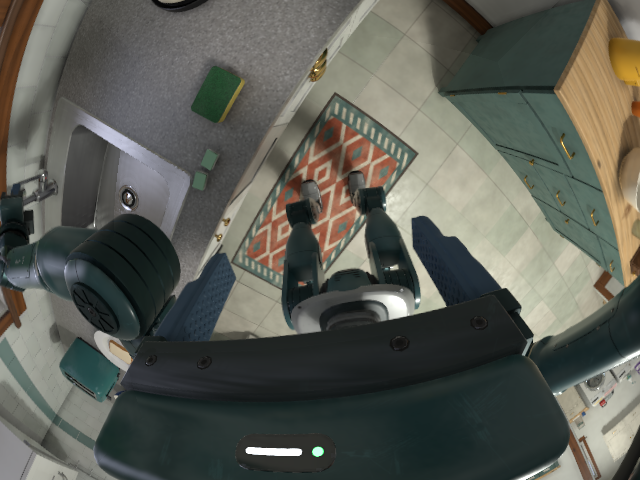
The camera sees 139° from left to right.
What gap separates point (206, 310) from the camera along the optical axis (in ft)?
0.388

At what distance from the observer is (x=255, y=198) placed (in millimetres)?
1461

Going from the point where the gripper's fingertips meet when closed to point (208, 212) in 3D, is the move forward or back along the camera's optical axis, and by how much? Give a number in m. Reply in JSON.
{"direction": "forward", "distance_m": 0.378}

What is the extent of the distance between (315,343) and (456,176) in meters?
1.600

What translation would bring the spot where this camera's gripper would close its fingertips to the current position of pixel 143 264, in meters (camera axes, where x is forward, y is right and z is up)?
(0.004, -0.124, -0.012)

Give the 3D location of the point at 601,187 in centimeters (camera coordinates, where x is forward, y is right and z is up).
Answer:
(50.0, 93.9, 17.5)

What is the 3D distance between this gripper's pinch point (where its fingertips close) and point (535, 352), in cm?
29.6

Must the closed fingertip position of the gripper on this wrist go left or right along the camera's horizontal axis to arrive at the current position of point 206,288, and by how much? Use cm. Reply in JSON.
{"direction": "left", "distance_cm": 5.6}

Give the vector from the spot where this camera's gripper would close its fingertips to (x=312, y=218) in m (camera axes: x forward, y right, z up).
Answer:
(0.791, -0.026, 0.083)

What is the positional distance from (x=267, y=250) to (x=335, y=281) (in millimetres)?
1043

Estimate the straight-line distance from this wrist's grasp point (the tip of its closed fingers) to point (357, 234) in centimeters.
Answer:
142.7

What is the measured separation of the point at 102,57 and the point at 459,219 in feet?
6.001

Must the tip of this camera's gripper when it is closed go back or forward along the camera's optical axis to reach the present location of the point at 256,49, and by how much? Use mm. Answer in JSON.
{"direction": "forward", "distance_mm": 230}

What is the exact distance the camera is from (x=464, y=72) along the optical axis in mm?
947

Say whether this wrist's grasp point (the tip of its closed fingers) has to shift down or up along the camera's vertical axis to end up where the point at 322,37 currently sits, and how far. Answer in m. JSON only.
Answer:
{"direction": "up", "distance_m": 0.369}

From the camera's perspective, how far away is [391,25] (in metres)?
1.010

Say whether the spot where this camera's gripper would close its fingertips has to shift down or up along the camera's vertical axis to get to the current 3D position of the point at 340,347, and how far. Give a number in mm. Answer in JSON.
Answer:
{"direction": "down", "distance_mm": 20}

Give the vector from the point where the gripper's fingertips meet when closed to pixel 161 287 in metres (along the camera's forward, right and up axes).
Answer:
(0.020, -0.119, -0.030)

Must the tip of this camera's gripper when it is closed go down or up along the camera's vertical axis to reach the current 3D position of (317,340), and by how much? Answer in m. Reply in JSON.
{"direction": "down", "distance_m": 0.019}

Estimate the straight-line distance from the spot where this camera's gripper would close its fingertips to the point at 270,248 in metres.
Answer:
1.486
